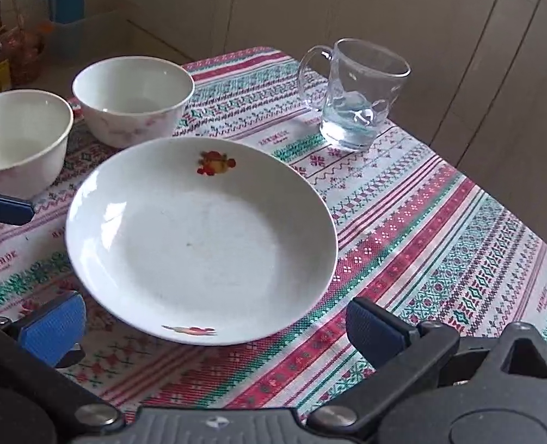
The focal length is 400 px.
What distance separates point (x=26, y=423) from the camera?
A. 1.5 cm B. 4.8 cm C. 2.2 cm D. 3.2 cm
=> B
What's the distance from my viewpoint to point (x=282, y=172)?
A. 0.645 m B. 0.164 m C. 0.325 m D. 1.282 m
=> C
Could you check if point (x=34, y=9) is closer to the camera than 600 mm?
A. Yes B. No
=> B
